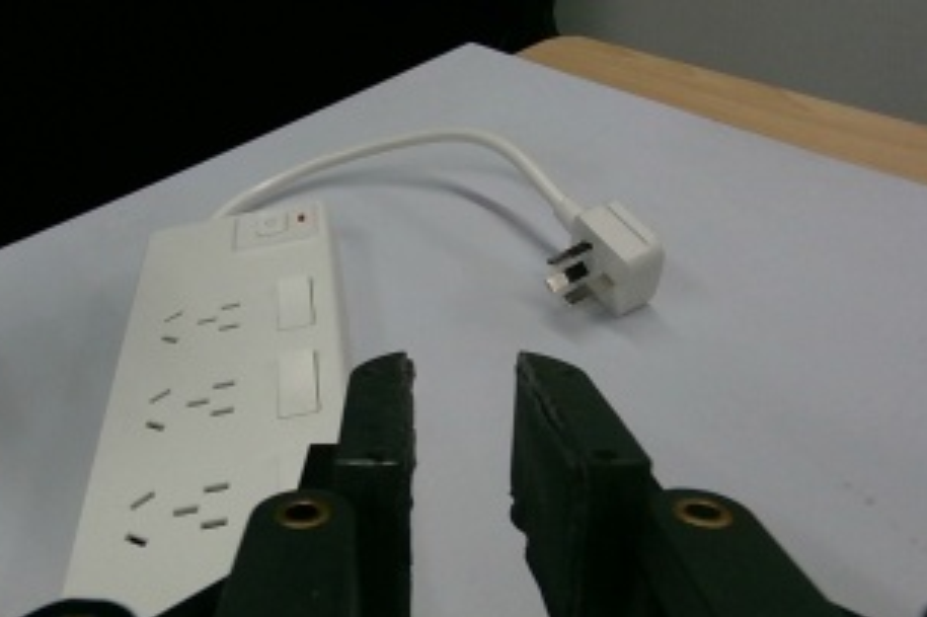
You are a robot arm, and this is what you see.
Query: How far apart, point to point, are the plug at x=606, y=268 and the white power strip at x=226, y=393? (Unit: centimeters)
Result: 14.8 cm
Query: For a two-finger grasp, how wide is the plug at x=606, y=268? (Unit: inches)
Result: 1.4 in
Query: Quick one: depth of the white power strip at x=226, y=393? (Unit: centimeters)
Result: 22.9 cm
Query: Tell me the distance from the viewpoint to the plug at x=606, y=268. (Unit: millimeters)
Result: 251 mm
